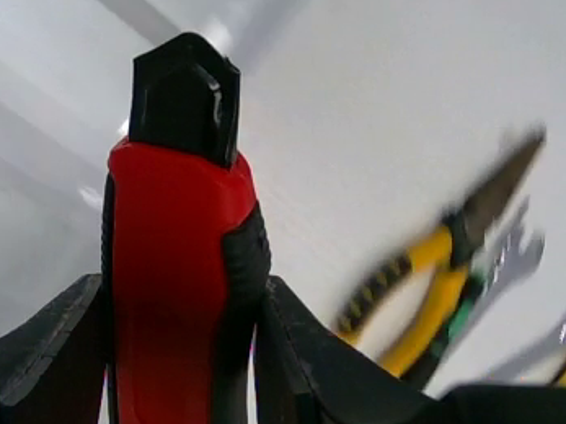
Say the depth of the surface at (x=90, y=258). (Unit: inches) 10.3 inches.
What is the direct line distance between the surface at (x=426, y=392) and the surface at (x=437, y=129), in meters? 0.157 meters.
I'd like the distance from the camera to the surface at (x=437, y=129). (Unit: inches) 13.0 inches.
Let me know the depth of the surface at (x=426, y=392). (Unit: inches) 15.2 inches.
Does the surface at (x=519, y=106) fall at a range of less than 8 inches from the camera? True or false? False.
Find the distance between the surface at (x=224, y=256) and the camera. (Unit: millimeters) 117 millimeters.
